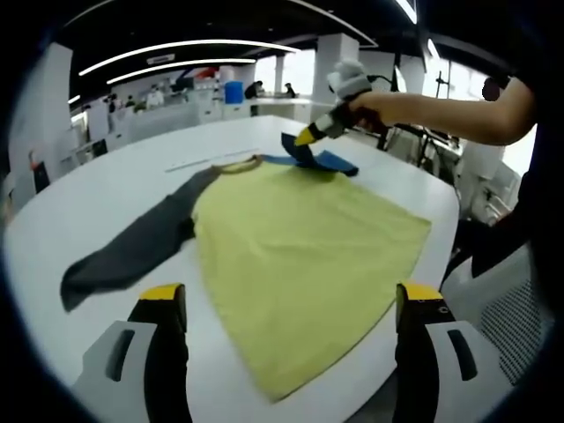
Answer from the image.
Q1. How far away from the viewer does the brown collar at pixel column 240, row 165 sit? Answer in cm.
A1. roughly 42.5 cm

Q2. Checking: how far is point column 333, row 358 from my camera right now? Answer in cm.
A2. roughly 13.2 cm

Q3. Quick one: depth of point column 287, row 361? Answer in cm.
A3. roughly 12.6 cm

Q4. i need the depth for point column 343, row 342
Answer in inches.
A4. roughly 5.7 in

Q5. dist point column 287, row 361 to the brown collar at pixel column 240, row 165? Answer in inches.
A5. roughly 15.7 in

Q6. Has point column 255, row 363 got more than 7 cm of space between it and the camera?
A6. yep

